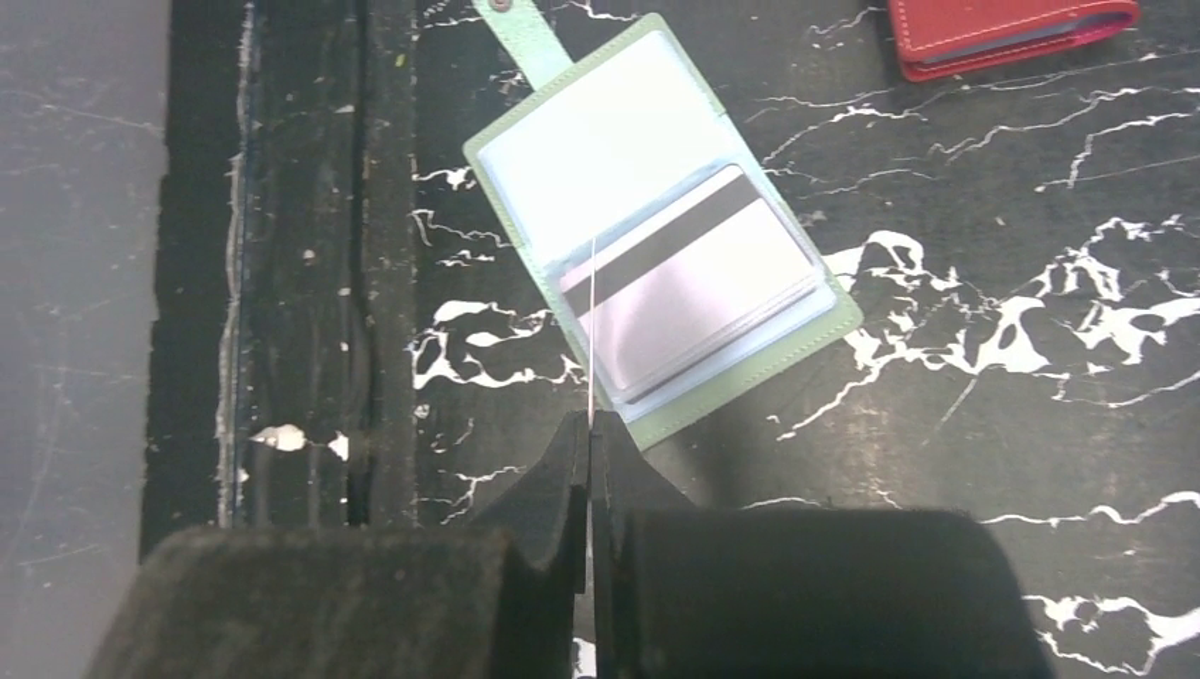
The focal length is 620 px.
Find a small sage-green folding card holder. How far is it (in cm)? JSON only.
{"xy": [614, 161], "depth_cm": 25.6}
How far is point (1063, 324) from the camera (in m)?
0.214
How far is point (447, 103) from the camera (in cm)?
29.3
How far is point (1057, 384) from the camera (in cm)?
21.2
